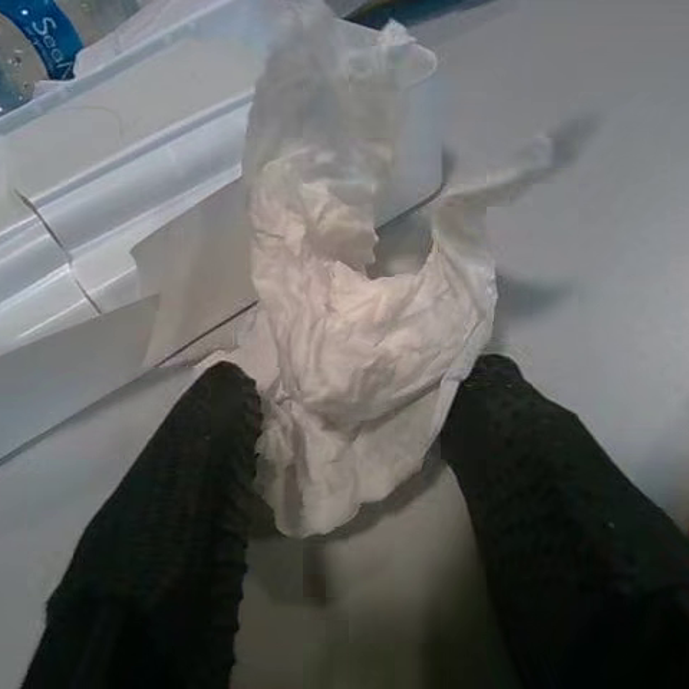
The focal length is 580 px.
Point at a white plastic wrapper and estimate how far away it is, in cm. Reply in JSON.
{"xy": [358, 359], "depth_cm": 8.6}
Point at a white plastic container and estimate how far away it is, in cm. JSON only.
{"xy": [5, 302], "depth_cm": 13.1}
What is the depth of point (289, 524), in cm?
9.5
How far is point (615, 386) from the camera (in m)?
0.10
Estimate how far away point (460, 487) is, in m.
0.09
